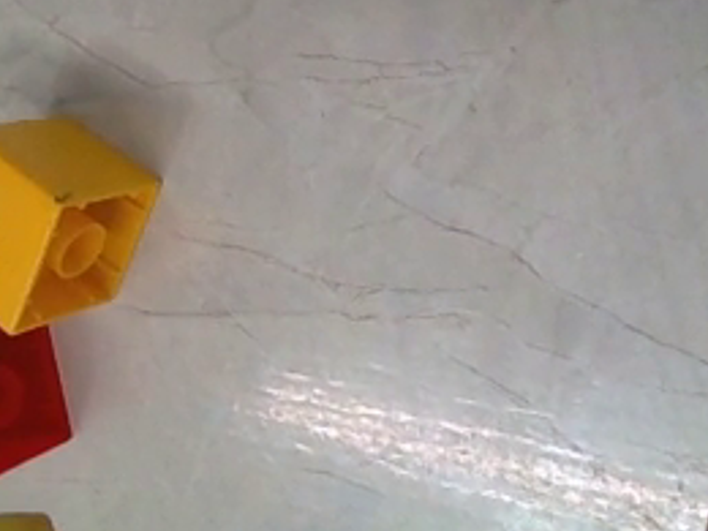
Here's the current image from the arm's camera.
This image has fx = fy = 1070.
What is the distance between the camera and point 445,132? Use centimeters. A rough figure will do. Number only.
20

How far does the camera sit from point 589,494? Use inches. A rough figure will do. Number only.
8

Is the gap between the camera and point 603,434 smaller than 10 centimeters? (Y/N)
N

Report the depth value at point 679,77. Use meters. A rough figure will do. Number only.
0.18

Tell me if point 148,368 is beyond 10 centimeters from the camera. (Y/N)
Y

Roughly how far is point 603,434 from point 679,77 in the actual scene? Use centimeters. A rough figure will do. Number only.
6

